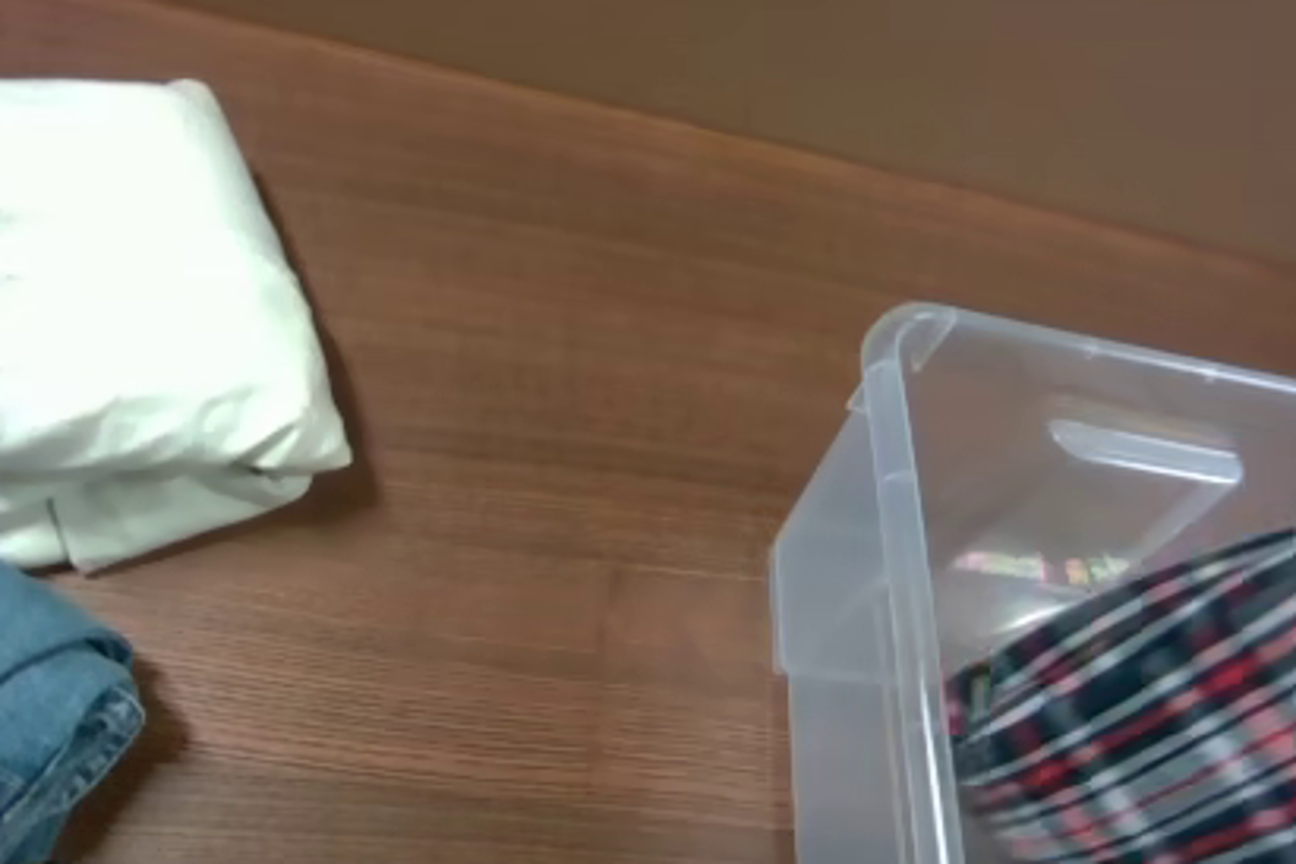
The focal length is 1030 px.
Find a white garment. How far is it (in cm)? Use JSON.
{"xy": [99, 414], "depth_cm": 33.8}
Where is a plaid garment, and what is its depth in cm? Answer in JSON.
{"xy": [1275, 736], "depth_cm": 28.7}
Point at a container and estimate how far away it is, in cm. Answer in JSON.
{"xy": [1051, 461], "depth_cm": 40.1}
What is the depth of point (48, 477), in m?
0.348
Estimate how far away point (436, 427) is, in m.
0.445
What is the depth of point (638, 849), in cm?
38.5
